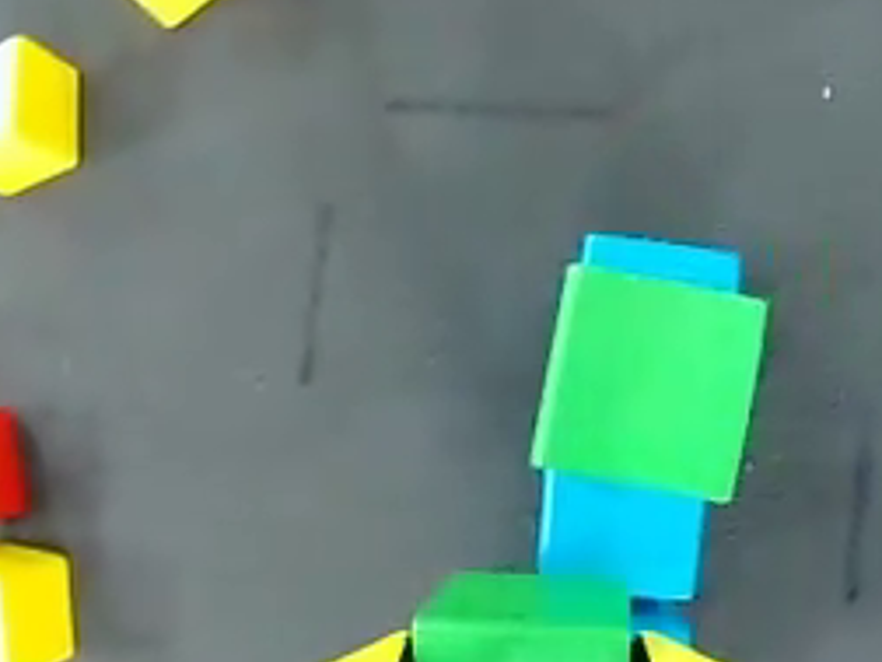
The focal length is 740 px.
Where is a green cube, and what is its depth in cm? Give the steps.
Location: (656, 362)
Endpoints: (631, 483), (670, 280)
Size in the image = √((670 - 631)² + (483 - 280)²) = 207 px
Physical size ≈ 2.9 cm
Depth = focal length · physical size / size in the image = 740 · 2.9 / 207 = 10.4 cm
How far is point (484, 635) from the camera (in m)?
0.093
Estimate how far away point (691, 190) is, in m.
0.164
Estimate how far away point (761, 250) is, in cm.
16.3
